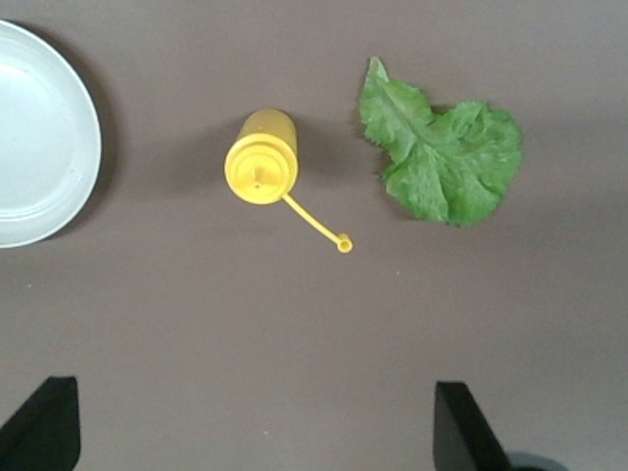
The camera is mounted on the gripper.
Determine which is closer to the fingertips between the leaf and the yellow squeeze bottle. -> the yellow squeeze bottle
